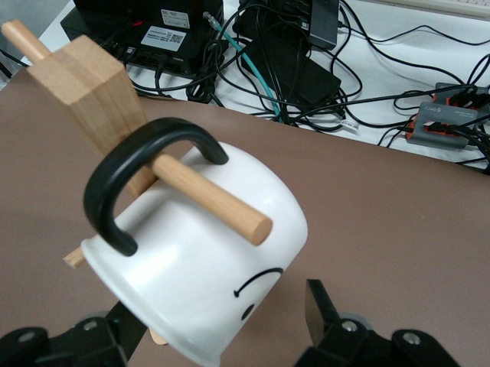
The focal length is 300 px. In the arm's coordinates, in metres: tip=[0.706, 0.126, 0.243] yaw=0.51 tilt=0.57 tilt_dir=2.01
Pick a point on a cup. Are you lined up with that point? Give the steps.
Cup: pixel (192, 284)
Spot straight below the gripper: (228, 298)
Error right in the picture ≈ -0.015 m
Error up in the picture ≈ 0.000 m
Picture right, in the arm's axes = (cos(yaw), sin(yaw)) = (cos(0.51), sin(0.51)) = (0.873, 0.488)
Picture up, in the arm's axes = (-sin(yaw), cos(yaw)) = (-0.488, 0.873)
Move = error right · picture right + error up · picture up = -0.015 · (0.873, 0.488) + 0.000 · (-0.488, 0.873) = (-0.013, -0.007) m
Goal = tip + move = (0.706, 0.126) + (-0.013, -0.007) = (0.693, 0.119) m
Distance to move = √((-0.013)² + (-0.007)²) = 0.015 m
Lined up (within 0.02 m)? 0.015 < 0.02, so yes
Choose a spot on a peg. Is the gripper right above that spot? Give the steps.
Peg: pixel (215, 201)
Spot straight below the gripper: (228, 298)
Error right in the picture ≈ -0.002 m
Error up in the picture ≈ 0.019 m
Picture right, in the arm's axes = (cos(yaw), sin(yaw)) = (cos(0.51), sin(0.51)) = (0.873, 0.488)
Picture up, in the arm's axes = (-sin(yaw), cos(yaw)) = (-0.488, 0.873)
Move = error right · picture right + error up · picture up = -0.002 · (0.873, 0.488) + 0.019 · (-0.488, 0.873) = (-0.011, 0.016) m
Goal = tip + move = (0.706, 0.126) + (-0.011, 0.016) = (0.695, 0.142) m
Distance to move = √((-0.011)² + 0.016²) = 0.019 m
Lined up (within 0.02 m)? 0.019 < 0.02, so yes
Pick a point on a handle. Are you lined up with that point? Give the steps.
Handle: pixel (102, 191)
Spot straight below the gripper: (228, 298)
Error right in the picture ≈ -0.044 m
Error up in the picture ≈ 0.028 m
Picture right, in the arm's axes = (cos(yaw), sin(yaw)) = (cos(0.51), sin(0.51)) = (0.873, 0.488)
Picture up, in the arm's axes = (-sin(yaw), cos(yaw)) = (-0.488, 0.873)
Move = error right · picture right + error up · picture up = -0.044 · (0.873, 0.488) + 0.028 · (-0.488, 0.873) = (-0.052, 0.003) m
Goal = tip + move = (0.706, 0.126) + (-0.052, 0.003) = (0.654, 0.129) m
Distance to move = √((-0.052)² + 0.003²) = 0.052 m
Lined up (within 0.02 m)? 0.052 ≥ 0.02, so no
